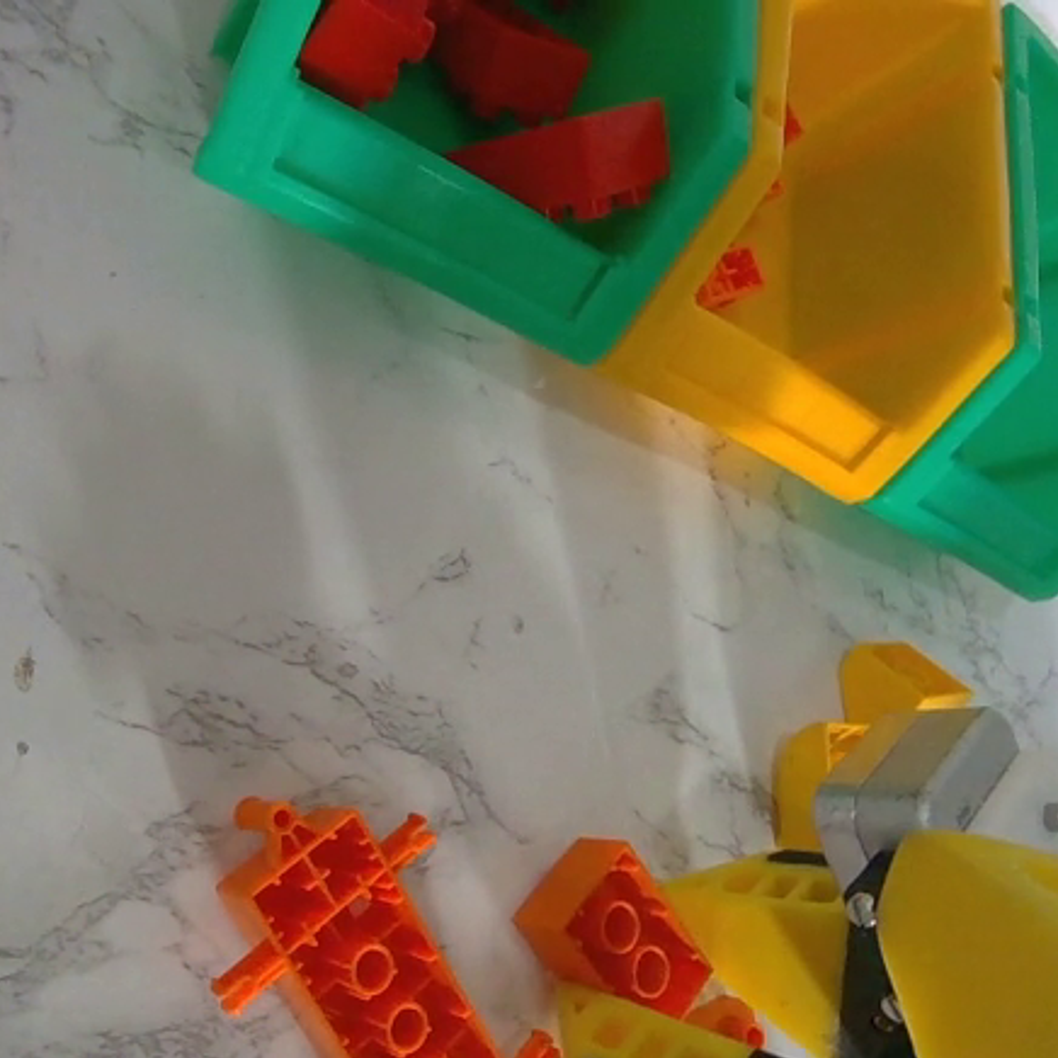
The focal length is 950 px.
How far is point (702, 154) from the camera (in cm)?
23.8
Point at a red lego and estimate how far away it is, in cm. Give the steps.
Location: (583, 168)
Edges: (554, 125), (579, 219)
Span in the image = √((579 − 554)² + (219 − 125)²) = 97 px
Real span ≈ 2.3 cm
Distance from the camera = focal length × real span ÷ span in the image = 950 × 2.3 ÷ 97 = 22.5 cm
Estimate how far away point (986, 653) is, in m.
0.402
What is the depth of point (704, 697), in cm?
30.9
